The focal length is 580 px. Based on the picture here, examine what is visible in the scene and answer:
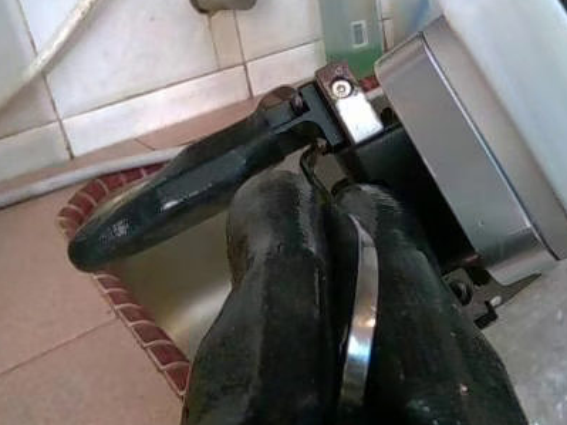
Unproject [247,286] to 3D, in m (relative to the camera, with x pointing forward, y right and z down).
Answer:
(0.065, -0.004, 0.008)

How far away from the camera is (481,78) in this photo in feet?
0.32

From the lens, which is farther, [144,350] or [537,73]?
[144,350]

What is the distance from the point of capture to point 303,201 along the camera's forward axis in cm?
8.4

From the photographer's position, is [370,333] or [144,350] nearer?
[370,333]

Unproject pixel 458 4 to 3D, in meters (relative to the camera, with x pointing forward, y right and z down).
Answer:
(0.092, 0.029, -0.034)

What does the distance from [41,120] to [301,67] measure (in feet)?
0.91

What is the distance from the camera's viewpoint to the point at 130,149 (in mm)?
509

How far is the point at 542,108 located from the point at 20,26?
47.1cm

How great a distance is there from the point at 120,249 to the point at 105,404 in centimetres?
10.6

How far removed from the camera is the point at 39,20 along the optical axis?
468mm

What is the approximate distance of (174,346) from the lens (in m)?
0.26

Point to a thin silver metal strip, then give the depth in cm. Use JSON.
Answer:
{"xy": [357, 304], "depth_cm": 6.6}

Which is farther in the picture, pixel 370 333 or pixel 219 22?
pixel 219 22

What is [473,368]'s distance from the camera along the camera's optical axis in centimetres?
6.0

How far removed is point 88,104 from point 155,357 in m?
0.33

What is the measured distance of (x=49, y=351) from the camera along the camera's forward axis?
0.877 ft

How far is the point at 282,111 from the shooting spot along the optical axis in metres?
0.15
